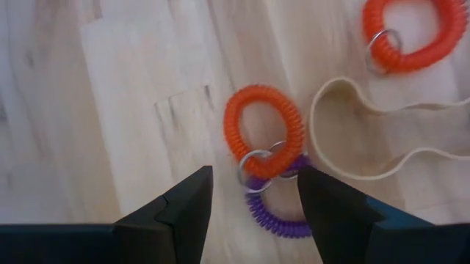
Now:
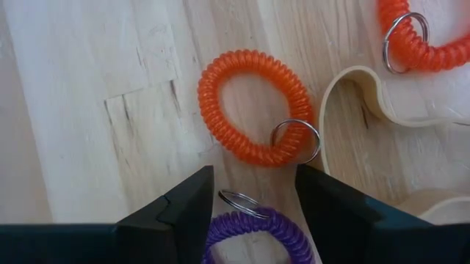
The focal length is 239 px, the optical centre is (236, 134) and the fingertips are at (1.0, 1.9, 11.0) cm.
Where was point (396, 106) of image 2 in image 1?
[380, 99]
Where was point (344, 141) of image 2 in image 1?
[340, 128]
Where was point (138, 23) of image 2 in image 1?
[180, 43]
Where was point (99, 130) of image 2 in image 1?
[151, 125]
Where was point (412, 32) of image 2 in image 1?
[387, 44]
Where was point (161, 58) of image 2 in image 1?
[198, 68]
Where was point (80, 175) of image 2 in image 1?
[138, 161]
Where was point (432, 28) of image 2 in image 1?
[406, 38]
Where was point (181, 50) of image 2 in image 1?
[214, 63]
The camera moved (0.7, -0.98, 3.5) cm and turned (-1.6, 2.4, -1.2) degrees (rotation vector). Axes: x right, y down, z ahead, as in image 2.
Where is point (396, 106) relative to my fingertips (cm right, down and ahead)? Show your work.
Same point in image 1: (380, 99)
Lens distortion: small
Corrected for the turn = (380, 99) rotated by (1.6, -2.4, 1.2) degrees = (368, 96)
Disparity in x = 368 - 396 = -28 px
Pixels from centre = 368 - 236 = 132 px
Depth = (focal length × move right - pixels from centre × move ahead) / disparity = (239 × 0.7 - 132 × 3.5) / (-28) = (167.3 - 462) / (-28) = -294.7 / (-28) = 10.5 cm
Right of the camera = (x - centre x) × depth / focal length = (396 - 236) × 10.5 / 239 = 7.0 cm
Down from the camera = (y - centre y) × depth / focal length = (106 - 134) × 10.5 / 239 = -1.2 cm
From the fingertips = (right, down, depth) - fingertips = (7.0, -1.2, 10.5) - (1.0, 1.9, 11.0) = (6.0, -3.1, -0.5) cm
Between the fingers? no
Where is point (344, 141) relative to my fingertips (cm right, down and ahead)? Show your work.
Same point in image 1: (340, 128)
Lens distortion: small, but there's too little parallax to triangulate reliably
Estimated depth ≈ 10.6 cm
Right of the camera = (x - centre x) × depth / focal length = (344 - 236) × 10.6 / 239 = 4.8 cm
Down from the camera = (y - centre y) × depth / focal length = (141 - 134) × 10.6 / 239 = 0.3 cm
From the fingertips = (right, down, depth) - fingertips = (4.8, 0.3, 10.6) - (1.0, 1.9, 11.0) = (3.8, -1.6, -0.4) cm
Between the fingers? maybe
